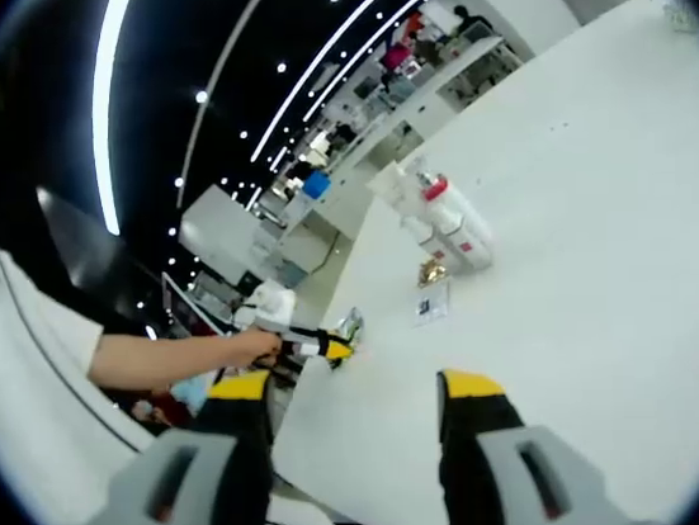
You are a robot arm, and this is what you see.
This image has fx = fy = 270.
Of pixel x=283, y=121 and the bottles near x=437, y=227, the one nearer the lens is the bottles near x=437, y=227.
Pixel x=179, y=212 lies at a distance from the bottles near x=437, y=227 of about four hundred ninety-six centimetres.
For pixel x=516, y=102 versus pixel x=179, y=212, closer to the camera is pixel x=516, y=102.
